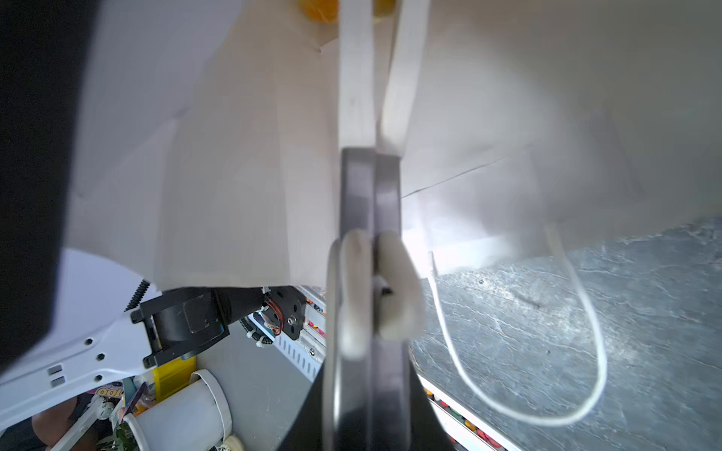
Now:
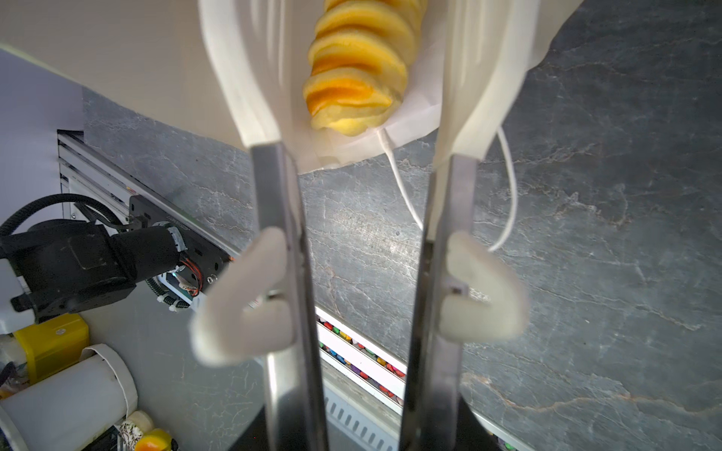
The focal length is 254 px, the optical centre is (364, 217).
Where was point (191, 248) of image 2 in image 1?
[274, 291]
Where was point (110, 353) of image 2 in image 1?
[212, 380]
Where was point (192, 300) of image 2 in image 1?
[275, 338]
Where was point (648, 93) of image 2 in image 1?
out of view
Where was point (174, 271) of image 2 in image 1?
[260, 310]
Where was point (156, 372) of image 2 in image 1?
[246, 401]
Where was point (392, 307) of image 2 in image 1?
[480, 365]
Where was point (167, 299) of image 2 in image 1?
[255, 335]
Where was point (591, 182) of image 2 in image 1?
out of view
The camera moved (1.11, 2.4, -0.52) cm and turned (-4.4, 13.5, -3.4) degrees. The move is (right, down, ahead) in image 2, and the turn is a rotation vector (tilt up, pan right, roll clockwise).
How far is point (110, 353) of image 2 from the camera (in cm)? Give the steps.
In image 1: (212, 380)
Lens distortion: small, but non-square pixels can throw off triangulation
Estimated depth ~ 50.6 cm
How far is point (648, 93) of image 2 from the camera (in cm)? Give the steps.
In image 1: out of view, so can't triangulate
Estimated depth ~ 15.9 cm
